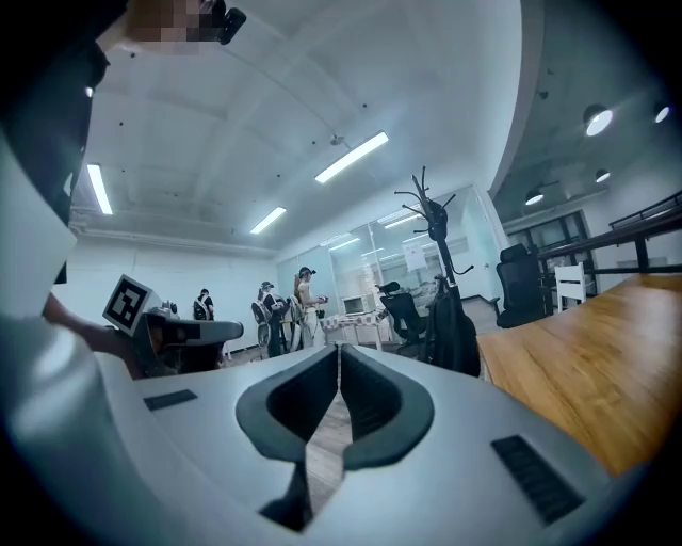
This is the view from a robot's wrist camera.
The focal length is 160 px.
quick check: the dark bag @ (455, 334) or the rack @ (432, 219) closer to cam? The dark bag.
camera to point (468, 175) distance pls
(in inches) 79.5 in.
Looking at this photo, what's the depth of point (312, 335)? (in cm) 232.5 cm.
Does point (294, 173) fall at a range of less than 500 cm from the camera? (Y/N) Y.
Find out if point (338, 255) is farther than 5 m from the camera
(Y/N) N.
